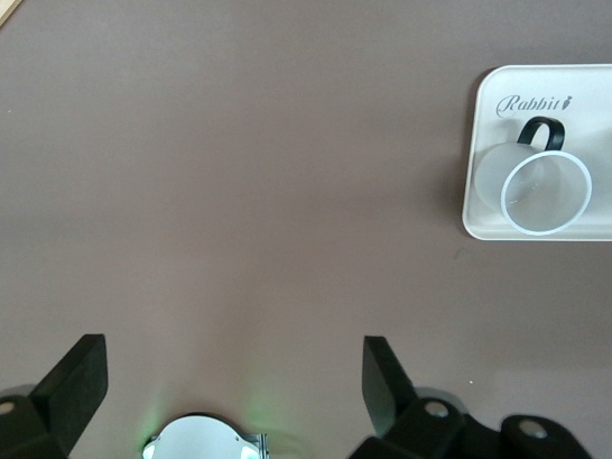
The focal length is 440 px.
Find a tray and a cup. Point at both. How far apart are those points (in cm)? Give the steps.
Tray: pixel (576, 94), depth ≈ 51.8 cm
Cup: pixel (539, 189), depth ≈ 54.4 cm
Offset across the image ≈ 11.7 cm
Depth offset = 54.4 - 51.8 = 2.6 cm
Total distance = sqrt(offset across the image^2 + depth offset^2) = sqrt(11.7^2 + 2.6^2) = 12.0 cm
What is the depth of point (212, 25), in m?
0.522
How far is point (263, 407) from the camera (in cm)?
67.5
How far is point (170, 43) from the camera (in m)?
0.530
